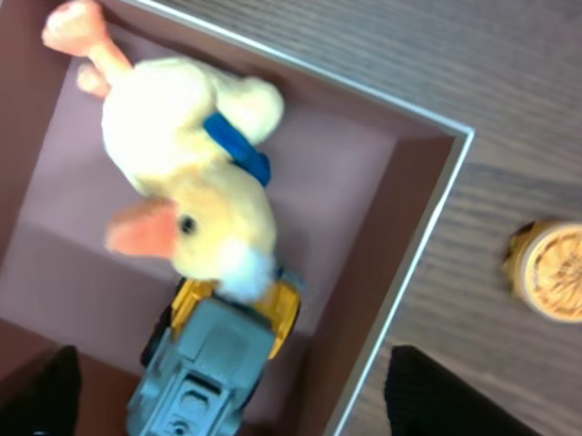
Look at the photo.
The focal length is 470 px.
To be centred horizontally in the shot, must the yellow disc toy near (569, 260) move to the right or to the left? Format: JSON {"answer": "left"}
Which direction, right or left, would a robot push the yellow disc toy to get it to the toy truck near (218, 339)? Format: JSON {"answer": "left"}
In the frame, which way do you look from the yellow disc toy to find the toy truck: down or up? Format: JSON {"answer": "down"}
